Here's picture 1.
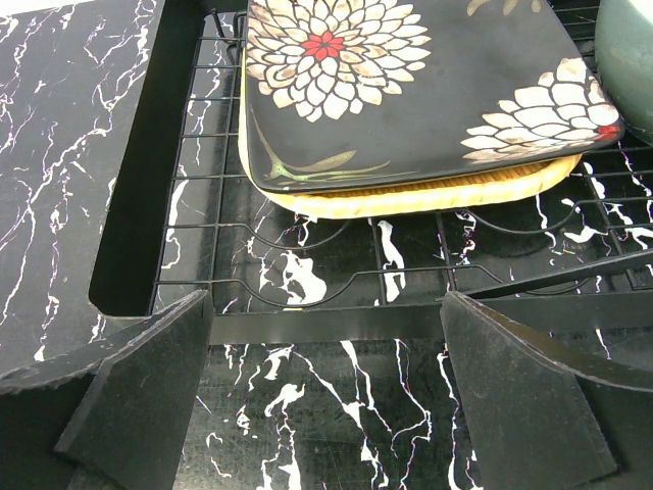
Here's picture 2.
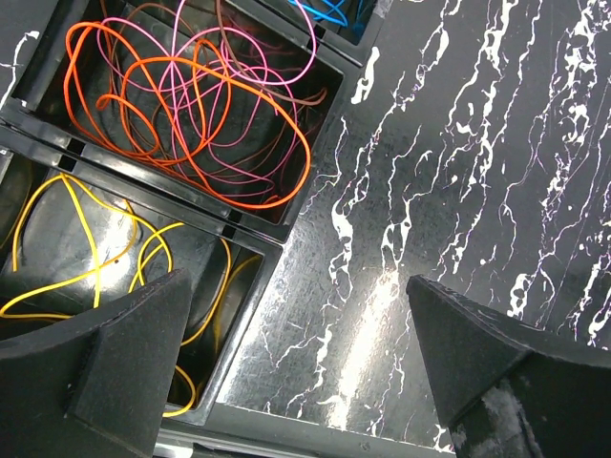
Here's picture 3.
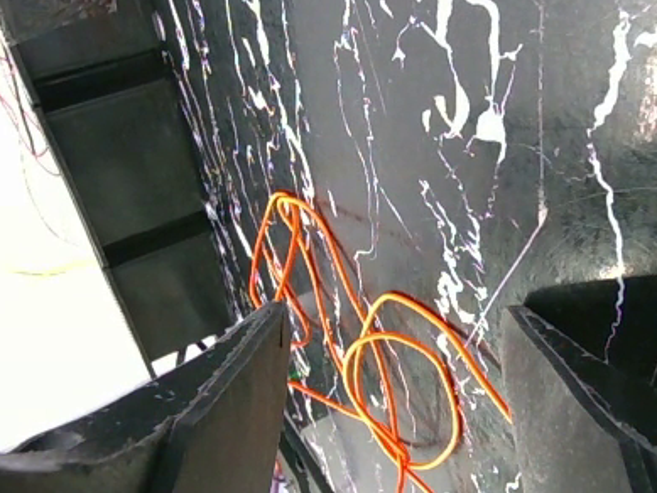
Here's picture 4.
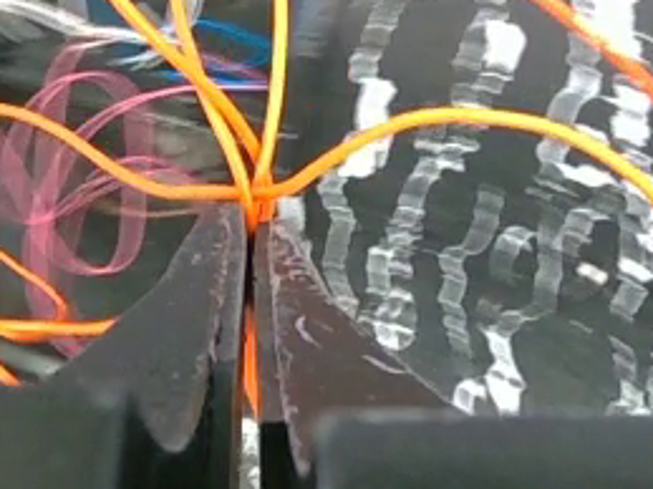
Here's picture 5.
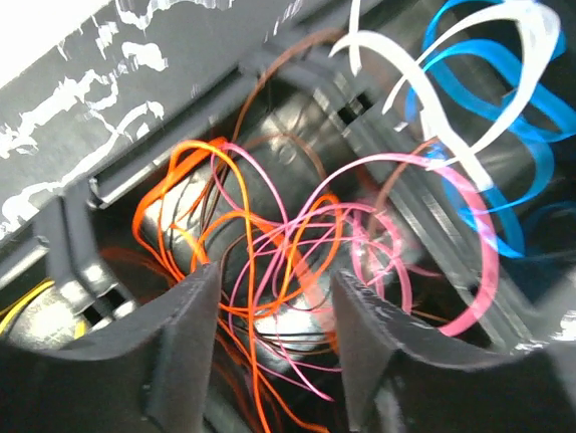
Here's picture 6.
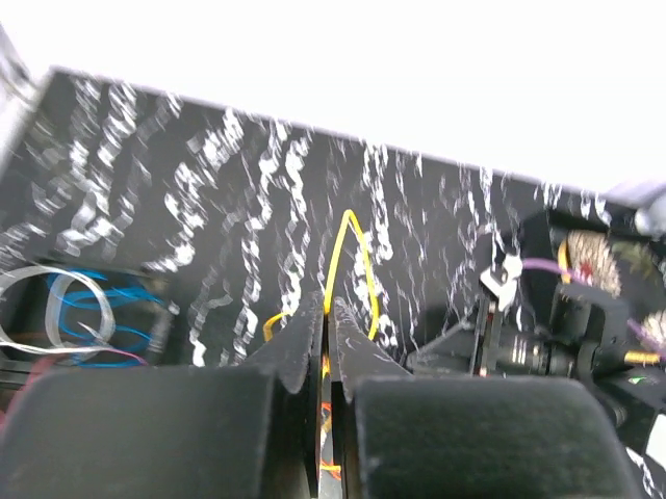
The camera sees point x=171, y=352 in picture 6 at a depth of 0.476 m.
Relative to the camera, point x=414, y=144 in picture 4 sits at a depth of 0.485 m.
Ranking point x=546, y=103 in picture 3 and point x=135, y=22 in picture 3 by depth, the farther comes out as point x=135, y=22 in picture 3.
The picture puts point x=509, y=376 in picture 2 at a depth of 0.070 m.
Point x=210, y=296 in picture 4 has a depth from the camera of 0.110 m.
